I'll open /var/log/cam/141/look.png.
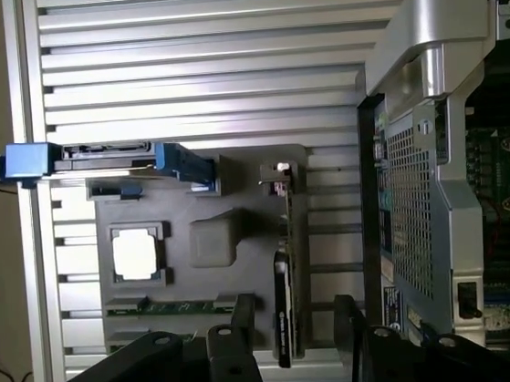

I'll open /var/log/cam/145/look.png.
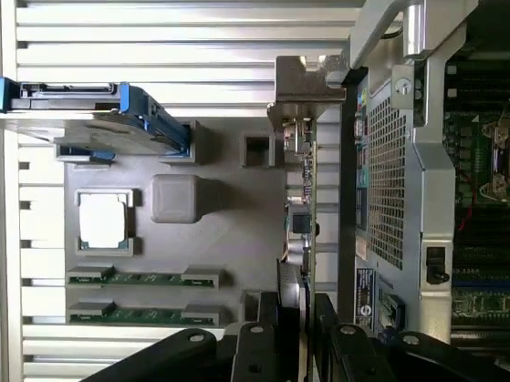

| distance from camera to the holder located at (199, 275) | 33.0cm |
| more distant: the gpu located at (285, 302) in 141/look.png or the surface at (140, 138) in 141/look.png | the surface at (140, 138) in 141/look.png |
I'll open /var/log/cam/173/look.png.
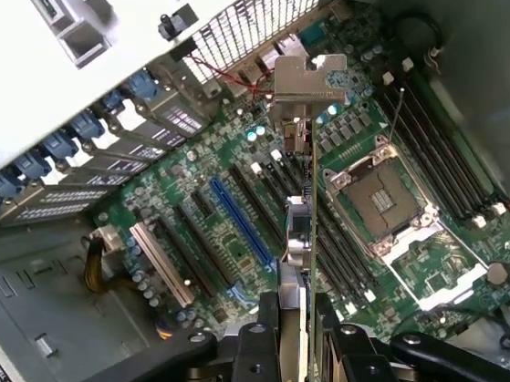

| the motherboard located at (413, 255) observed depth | 31.7cm |
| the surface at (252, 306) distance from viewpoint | 32.7cm |
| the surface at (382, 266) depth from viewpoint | 31.7cm |
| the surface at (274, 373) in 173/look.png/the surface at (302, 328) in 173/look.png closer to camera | the surface at (274, 373) in 173/look.png |
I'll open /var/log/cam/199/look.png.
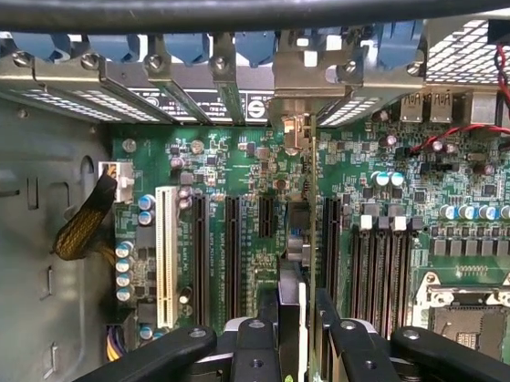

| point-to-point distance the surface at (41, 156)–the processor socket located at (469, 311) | 26.4cm |
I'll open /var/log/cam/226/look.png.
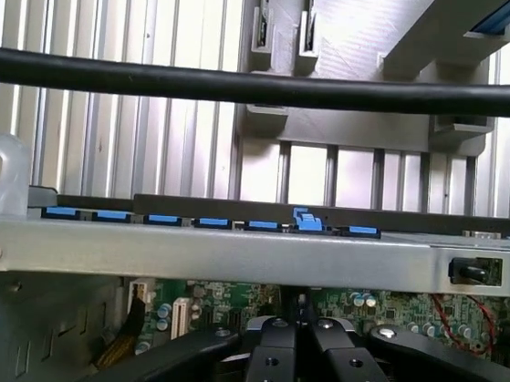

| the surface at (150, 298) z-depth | 26.1cm |
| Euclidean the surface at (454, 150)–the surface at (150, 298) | 26.8cm |
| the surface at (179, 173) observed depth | 29.5cm |
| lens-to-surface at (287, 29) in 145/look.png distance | 35.6cm |
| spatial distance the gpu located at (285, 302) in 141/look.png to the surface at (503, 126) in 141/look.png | 25.6cm |
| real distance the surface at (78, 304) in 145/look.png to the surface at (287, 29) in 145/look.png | 33.7cm |
